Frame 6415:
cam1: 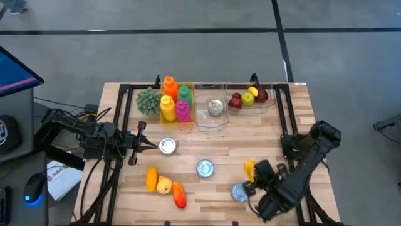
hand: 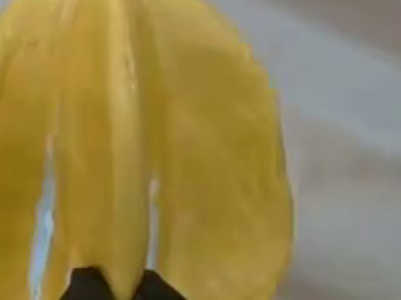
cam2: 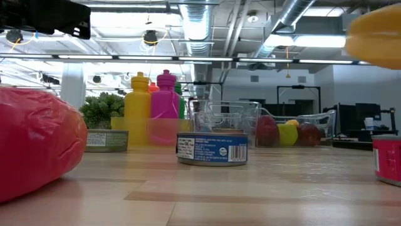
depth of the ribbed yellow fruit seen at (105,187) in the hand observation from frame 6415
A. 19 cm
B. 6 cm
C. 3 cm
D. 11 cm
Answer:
D.
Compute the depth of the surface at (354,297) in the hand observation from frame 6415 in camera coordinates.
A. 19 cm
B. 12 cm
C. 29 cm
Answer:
C.
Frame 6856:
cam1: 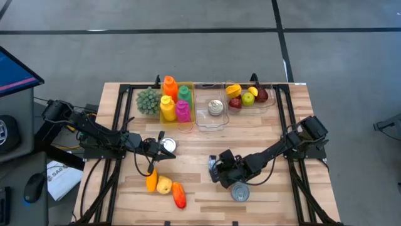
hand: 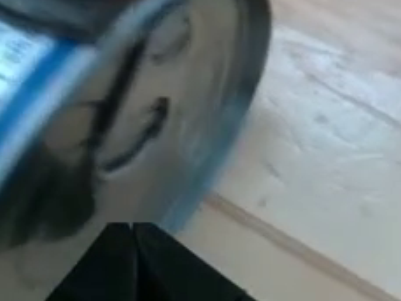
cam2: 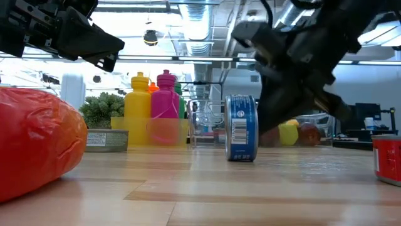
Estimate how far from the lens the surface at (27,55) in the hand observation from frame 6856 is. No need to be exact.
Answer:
6 cm
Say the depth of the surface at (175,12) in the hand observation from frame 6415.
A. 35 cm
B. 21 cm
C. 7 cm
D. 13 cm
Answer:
D.
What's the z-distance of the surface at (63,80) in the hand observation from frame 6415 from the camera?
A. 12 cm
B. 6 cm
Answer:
A.
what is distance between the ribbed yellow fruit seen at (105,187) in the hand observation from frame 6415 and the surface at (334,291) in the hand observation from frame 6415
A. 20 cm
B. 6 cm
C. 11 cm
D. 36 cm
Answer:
A.
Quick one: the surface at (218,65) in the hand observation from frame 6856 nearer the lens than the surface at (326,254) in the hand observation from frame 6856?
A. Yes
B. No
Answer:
A.
